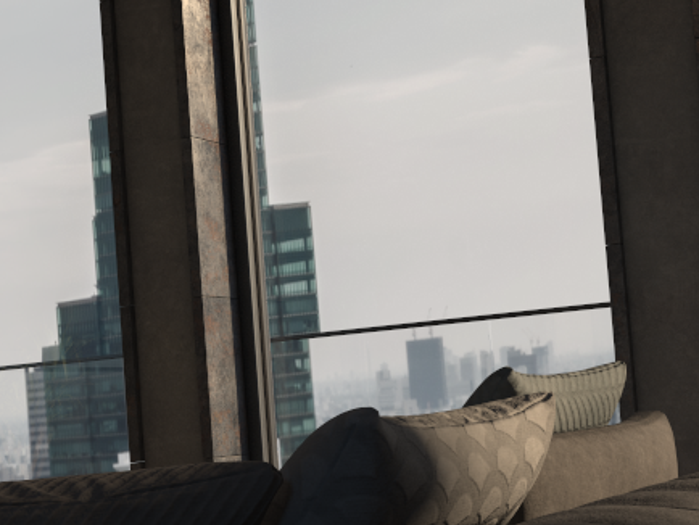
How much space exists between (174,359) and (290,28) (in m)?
1.35

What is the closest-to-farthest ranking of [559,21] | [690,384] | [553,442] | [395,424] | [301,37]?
[395,424], [553,442], [690,384], [559,21], [301,37]

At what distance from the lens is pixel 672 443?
97.2 inches

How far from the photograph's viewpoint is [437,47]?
17.1 feet

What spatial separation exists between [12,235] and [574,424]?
169 inches

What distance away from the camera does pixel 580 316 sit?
16.1ft

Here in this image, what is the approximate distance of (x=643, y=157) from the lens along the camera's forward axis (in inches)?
180

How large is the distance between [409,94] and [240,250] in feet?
2.92

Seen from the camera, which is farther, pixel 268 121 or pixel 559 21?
pixel 268 121

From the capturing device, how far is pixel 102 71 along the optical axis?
19.4ft

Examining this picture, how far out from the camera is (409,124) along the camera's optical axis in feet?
17.2

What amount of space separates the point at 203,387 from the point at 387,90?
1.29 meters

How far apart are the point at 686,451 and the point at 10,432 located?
296 cm

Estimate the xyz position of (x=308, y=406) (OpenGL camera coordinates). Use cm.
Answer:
(-16, -55, -538)

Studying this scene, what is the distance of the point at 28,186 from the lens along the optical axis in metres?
6.06

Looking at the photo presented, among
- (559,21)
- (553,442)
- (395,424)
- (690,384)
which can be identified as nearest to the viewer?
(395,424)

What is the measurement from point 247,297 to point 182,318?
0.93ft

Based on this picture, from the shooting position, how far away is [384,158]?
17.4 ft

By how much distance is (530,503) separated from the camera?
1871mm

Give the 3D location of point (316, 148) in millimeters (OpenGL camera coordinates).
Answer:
(-128, 428, -5427)

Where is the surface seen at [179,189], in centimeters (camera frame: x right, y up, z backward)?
(-64, 28, -538)

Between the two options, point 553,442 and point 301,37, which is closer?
point 553,442

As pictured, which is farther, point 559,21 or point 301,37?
point 301,37
